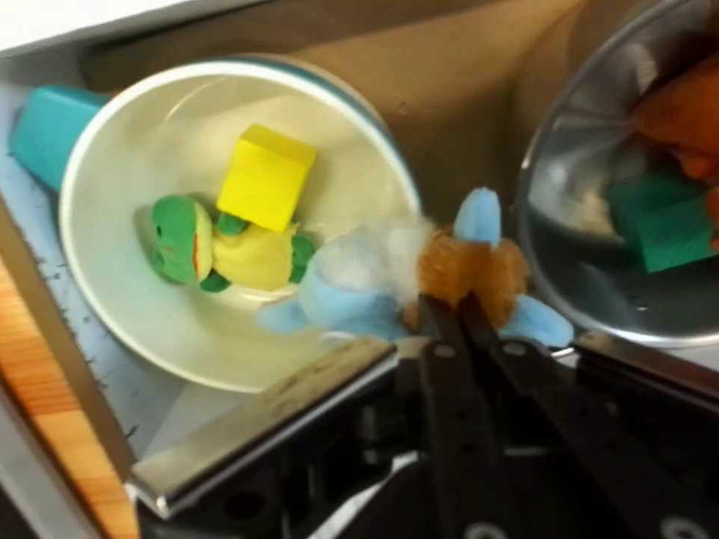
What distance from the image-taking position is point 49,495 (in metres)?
0.196

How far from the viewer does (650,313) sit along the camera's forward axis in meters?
0.199

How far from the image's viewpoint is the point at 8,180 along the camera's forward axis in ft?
0.575

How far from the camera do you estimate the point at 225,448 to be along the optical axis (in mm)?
90

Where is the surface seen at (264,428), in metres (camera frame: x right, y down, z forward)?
(-0.016, 0.027, 0.095)

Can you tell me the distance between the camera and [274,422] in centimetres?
9.6

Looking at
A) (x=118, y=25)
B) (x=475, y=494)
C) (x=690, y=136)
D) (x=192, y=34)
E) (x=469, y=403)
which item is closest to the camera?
(x=475, y=494)

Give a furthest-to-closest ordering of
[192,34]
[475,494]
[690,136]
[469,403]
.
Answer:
[192,34], [690,136], [469,403], [475,494]

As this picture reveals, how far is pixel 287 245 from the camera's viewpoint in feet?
0.728

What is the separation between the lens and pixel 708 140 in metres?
0.188

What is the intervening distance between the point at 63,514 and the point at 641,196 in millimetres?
245

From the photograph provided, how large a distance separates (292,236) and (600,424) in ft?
0.490

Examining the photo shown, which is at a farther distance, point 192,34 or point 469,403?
point 192,34

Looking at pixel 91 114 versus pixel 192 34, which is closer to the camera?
pixel 91 114

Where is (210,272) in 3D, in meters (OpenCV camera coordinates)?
(-0.061, 0.001, 0.225)

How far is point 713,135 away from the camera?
0.612 ft

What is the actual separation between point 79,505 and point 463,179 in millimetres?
195

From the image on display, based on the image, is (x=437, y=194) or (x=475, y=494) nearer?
(x=475, y=494)

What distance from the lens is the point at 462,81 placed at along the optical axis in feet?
0.688

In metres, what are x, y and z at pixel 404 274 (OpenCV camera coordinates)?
(0.013, 0.001, 0.164)

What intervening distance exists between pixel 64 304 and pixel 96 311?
1.6 centimetres

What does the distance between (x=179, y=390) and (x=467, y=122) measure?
0.552 ft

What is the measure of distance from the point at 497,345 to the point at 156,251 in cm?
13.8
